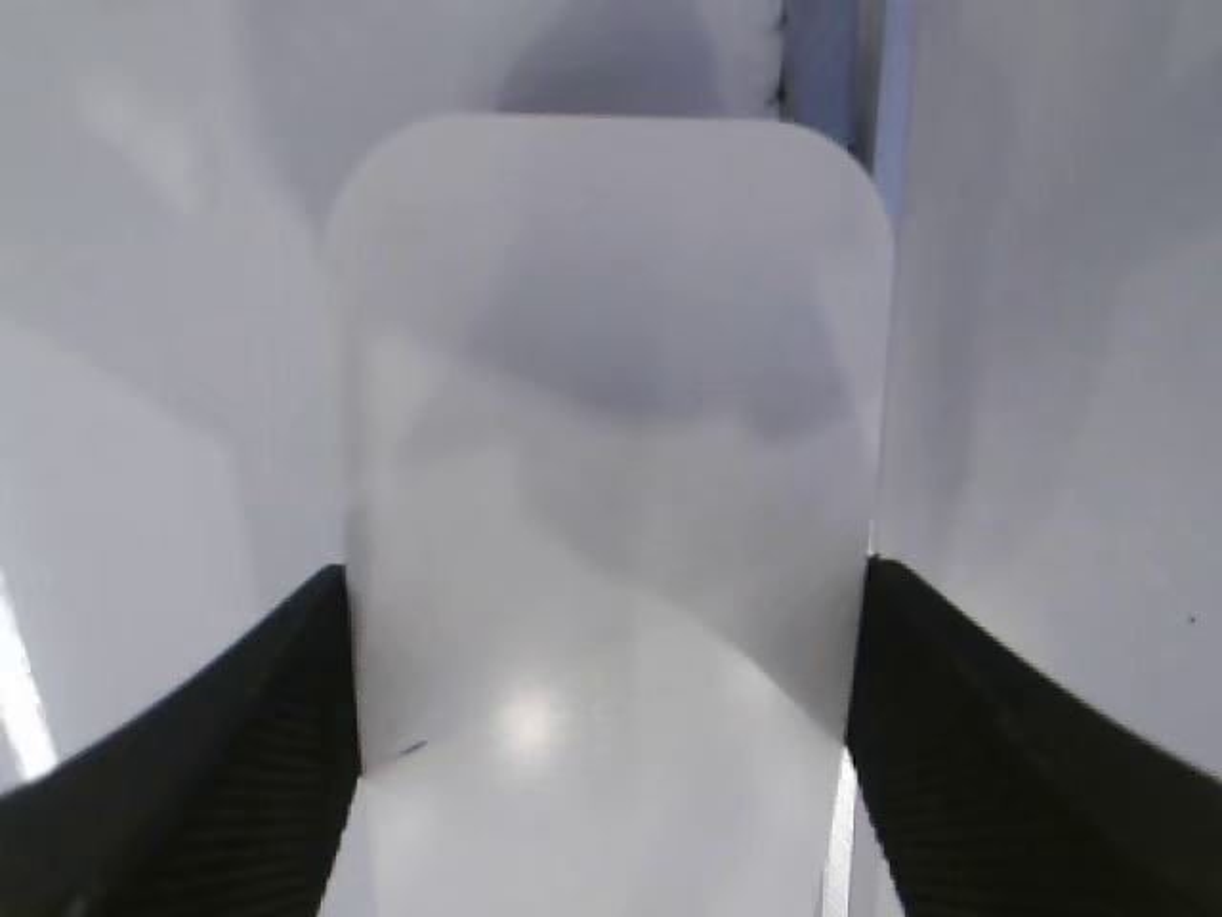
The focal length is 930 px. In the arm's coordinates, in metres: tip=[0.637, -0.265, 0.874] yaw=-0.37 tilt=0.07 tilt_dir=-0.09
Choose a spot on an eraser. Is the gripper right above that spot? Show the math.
Eraser: pixel (608, 440)
Going straight down, the gripper lands at: (606, 620)
Gap right in the image ≈ -0.001 m
Gap up in the image ≈ 0.027 m
Image right, in the arm's axes = (cos(yaw), sin(yaw)) = (cos(-0.37), sin(-0.37)) = (0.932, -0.362)
Image up, in the arm's axes = (-sin(yaw), cos(yaw)) = (0.362, 0.932)
Move = gap right · image right + gap up · image up = -0.001 · (0.932, -0.362) + 0.027 · (0.362, 0.932) = (0.009, 0.026) m
Target = tip + move = (0.637, -0.265) + (0.009, 0.026) = (0.646, -0.239) m
Length of the move = √(0.009² + 0.026²) = 0.028 m
Lined up (within 0.02 m)? 0.028 ≥ 0.02, so no
